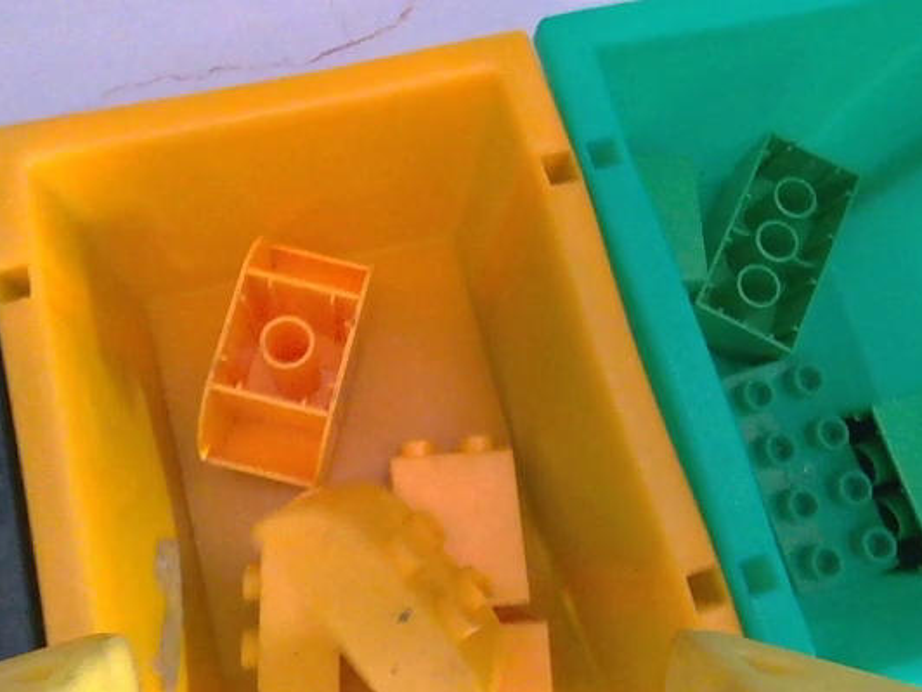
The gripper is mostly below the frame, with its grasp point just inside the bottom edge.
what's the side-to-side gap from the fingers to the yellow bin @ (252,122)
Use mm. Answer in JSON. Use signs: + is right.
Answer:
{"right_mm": -31}
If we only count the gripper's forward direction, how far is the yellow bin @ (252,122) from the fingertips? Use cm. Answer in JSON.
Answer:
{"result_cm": 8.7}
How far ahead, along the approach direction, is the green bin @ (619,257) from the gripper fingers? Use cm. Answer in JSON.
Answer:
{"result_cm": 7.1}
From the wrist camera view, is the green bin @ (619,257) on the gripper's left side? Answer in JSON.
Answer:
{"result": false}
